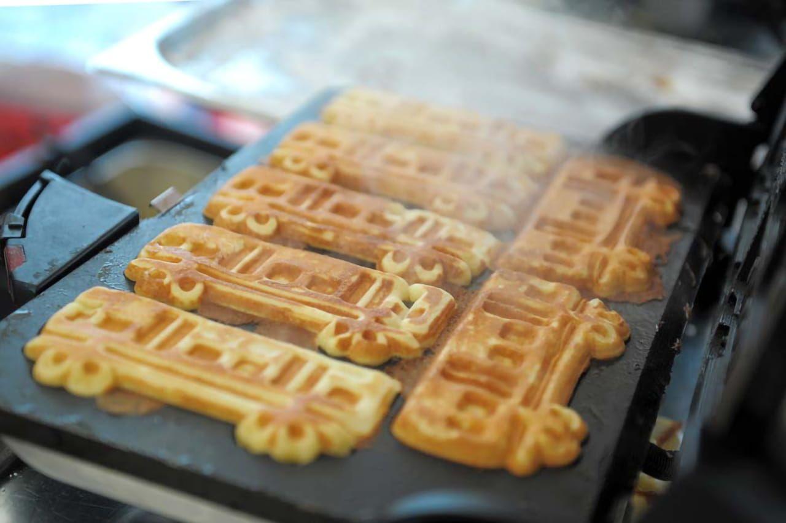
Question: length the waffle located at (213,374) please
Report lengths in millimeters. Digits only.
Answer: 120

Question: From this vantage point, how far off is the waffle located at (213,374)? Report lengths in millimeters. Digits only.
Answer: 439

